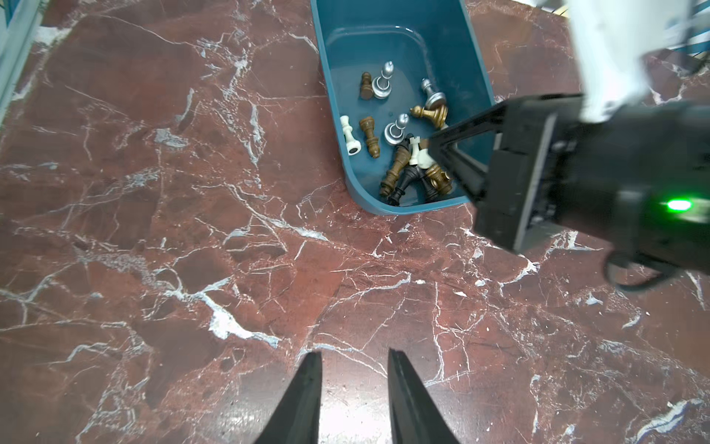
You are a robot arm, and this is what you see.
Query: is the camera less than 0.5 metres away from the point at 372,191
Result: Yes
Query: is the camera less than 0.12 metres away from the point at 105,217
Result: No
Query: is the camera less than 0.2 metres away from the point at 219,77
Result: No
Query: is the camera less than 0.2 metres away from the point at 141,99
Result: No
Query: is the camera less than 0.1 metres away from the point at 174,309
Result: No
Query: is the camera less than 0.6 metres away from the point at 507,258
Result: Yes
